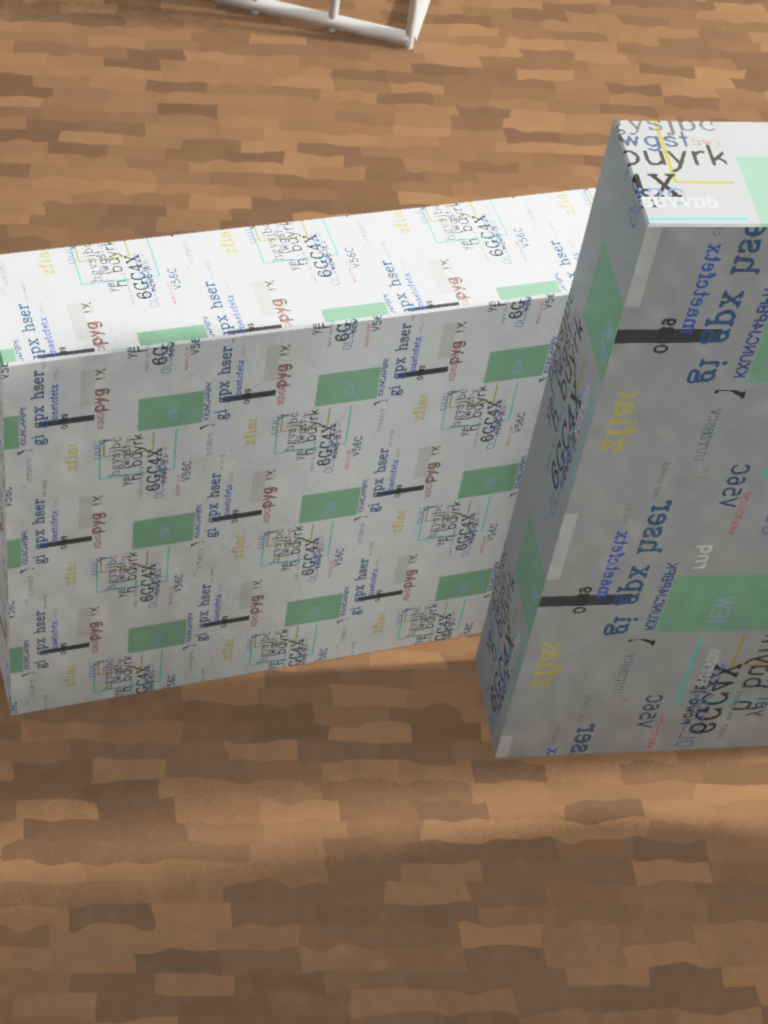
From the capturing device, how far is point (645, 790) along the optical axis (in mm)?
851

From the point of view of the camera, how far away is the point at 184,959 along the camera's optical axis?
77.5cm

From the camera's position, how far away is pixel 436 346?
2.438 ft

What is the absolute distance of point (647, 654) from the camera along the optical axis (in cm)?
80.9

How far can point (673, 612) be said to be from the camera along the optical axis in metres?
0.790

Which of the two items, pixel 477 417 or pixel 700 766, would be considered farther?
pixel 700 766

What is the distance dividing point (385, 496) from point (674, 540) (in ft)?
0.384

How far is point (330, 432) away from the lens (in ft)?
2.499

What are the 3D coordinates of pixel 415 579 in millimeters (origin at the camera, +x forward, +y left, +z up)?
(849, -13, -28)

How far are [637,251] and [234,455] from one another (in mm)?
186

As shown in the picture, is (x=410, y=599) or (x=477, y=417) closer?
(x=477, y=417)

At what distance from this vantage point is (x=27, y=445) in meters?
0.718

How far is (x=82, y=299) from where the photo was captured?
0.710 metres

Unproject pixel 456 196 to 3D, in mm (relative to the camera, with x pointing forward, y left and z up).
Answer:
(1087, -38, 168)

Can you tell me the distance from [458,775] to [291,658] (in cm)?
8.7

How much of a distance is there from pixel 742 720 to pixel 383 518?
0.178 metres

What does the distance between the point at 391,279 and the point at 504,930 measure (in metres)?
0.259

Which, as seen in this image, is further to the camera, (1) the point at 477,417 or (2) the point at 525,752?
(2) the point at 525,752

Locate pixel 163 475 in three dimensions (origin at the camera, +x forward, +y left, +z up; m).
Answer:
(0.752, 0.081, 0.013)

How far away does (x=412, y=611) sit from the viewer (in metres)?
0.866

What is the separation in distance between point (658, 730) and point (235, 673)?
0.586 feet
